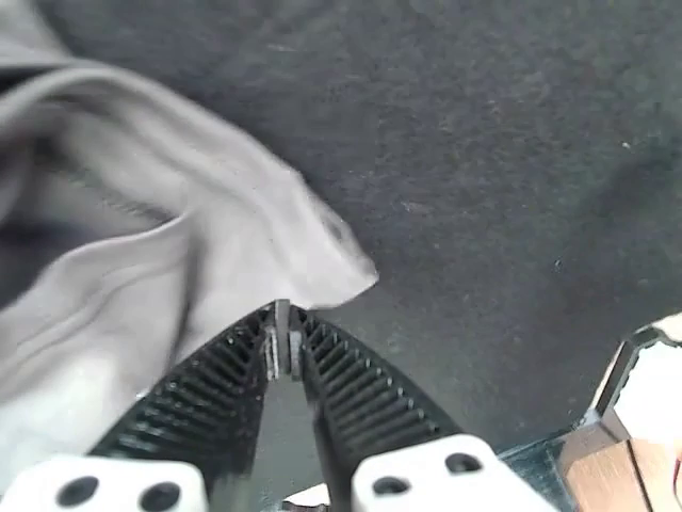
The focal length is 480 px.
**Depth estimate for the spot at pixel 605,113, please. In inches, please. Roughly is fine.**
I'd say 6 inches.

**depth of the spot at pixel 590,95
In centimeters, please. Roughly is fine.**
I'd say 15 centimeters.

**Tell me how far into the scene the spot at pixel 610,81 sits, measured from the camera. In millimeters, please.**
I'd estimate 143 millimeters.

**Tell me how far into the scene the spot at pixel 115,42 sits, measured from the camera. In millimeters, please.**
138 millimeters or so.

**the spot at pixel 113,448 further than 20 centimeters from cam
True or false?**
false

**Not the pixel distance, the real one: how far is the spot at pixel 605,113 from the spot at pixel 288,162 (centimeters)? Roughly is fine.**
Estimated: 10 centimeters.

